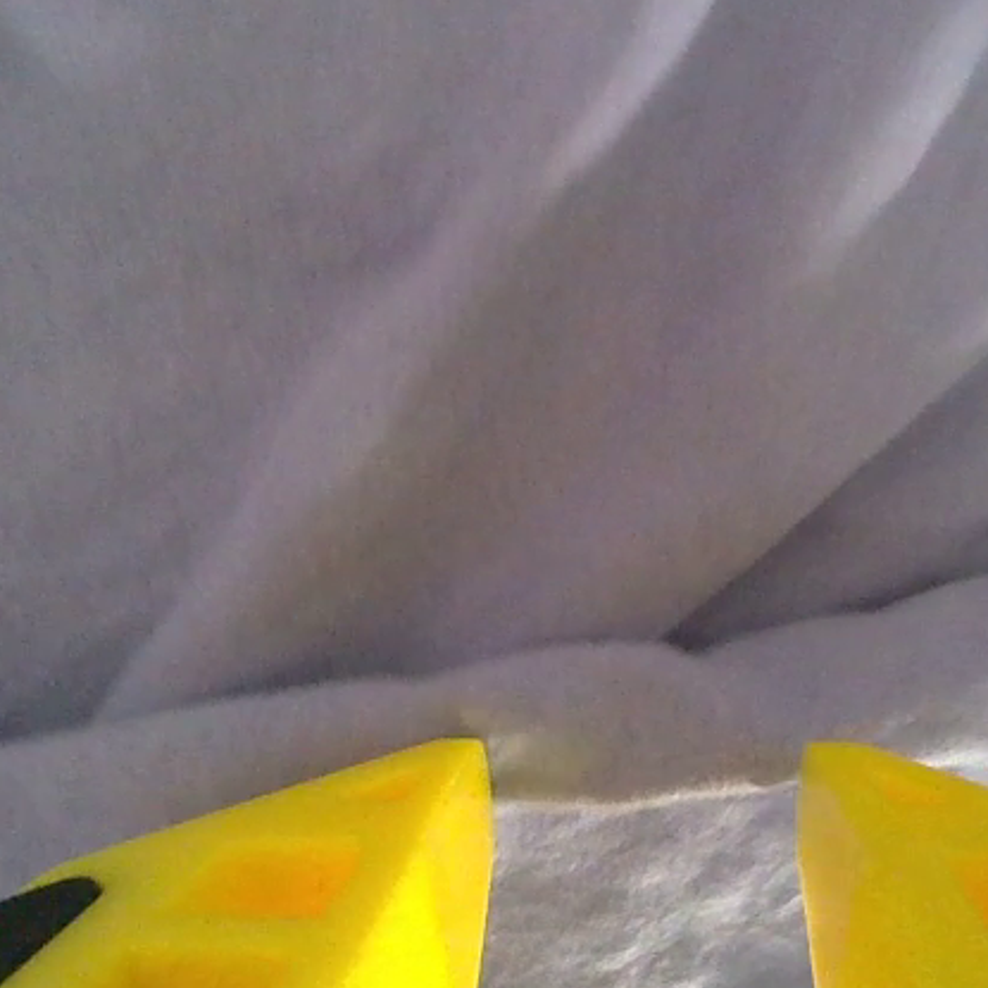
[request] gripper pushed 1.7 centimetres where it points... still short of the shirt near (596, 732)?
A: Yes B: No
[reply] B
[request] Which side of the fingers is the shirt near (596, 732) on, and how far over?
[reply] 0.5 centimetres to the left
